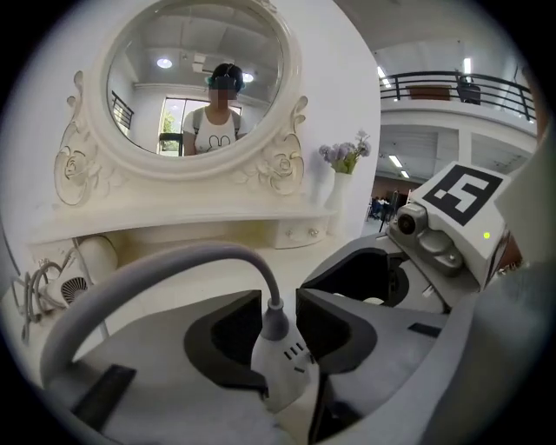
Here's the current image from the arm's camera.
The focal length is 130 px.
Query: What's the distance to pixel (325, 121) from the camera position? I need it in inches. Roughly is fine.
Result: 15 in
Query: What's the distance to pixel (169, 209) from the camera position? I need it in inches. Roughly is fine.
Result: 8 in
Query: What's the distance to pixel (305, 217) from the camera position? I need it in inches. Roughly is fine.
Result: 11 in
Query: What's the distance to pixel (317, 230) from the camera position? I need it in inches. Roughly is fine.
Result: 13 in
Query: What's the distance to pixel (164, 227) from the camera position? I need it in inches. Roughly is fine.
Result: 9 in
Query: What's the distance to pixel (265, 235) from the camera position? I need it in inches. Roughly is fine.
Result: 12 in
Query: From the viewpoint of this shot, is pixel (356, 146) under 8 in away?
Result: no
